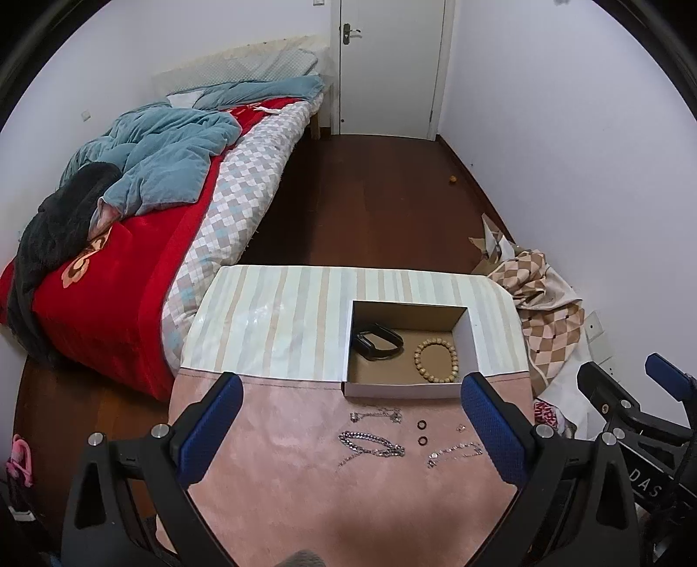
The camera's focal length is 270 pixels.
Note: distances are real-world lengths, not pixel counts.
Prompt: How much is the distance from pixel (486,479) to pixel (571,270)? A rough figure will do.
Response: 86 cm

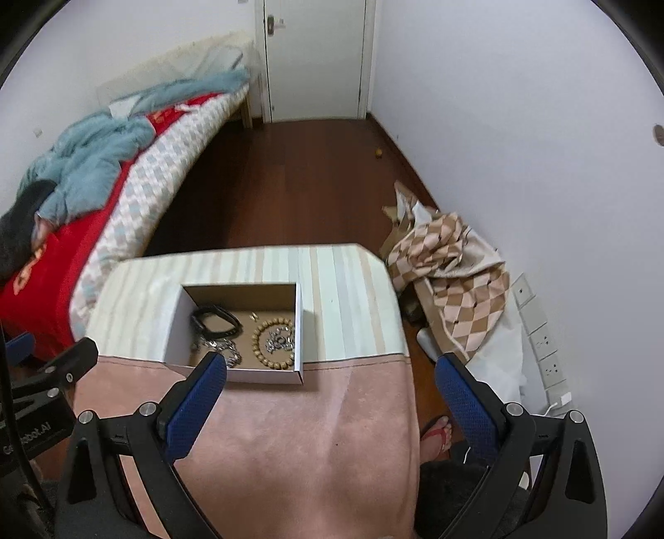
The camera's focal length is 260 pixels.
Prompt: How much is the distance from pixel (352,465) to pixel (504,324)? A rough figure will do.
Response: 65 cm

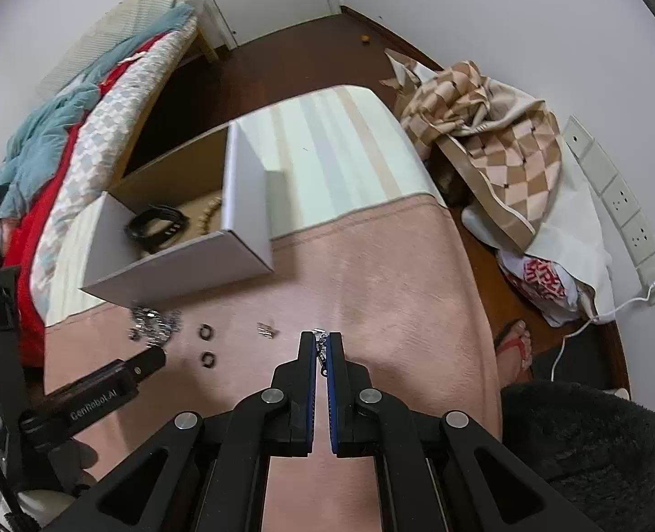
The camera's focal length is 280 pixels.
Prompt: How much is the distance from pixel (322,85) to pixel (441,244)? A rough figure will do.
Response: 118 cm

